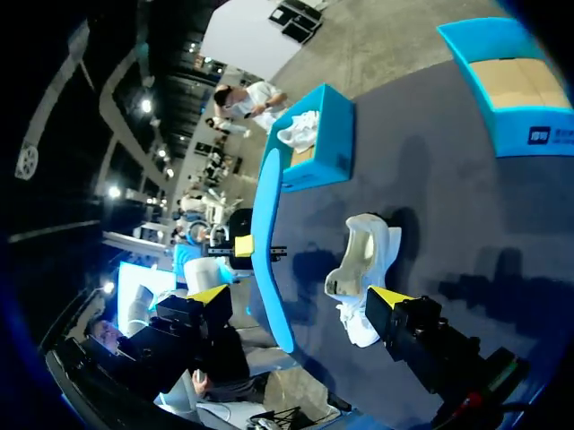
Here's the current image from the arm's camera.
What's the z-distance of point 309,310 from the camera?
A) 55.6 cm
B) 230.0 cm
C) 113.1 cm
A)
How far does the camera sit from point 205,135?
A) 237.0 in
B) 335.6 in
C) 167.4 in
A)
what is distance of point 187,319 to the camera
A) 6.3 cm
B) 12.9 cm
A)
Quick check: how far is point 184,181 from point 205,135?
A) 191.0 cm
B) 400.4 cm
A)
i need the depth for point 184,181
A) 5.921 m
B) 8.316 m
A)
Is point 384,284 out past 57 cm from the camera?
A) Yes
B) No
B)
